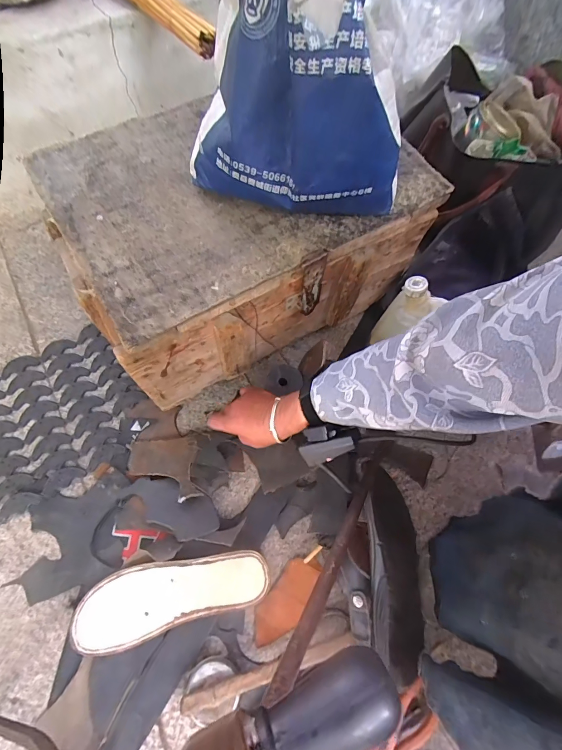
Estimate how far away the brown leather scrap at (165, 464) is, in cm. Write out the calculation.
Edge pixels: (128, 461), (194, 461)
Actual span ≈ 9.7 cm
Apparent span = 194 − 128 = 66 px
Focal length ≈ 350 px
Depth = focal length × actual span / apparent span = 350 × 9.7 / 66 = 51.4 cm
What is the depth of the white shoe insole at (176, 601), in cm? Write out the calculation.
Edge pixels: (68, 631), (265, 560)
Actual span ≈ 26.9 cm
Apparent span = √((265 − 68)² + (631 − 560)²) = 209 px
Depth = focal length × actual span / apparent span = 350 × 26.9 / 209 = 45.0 cm
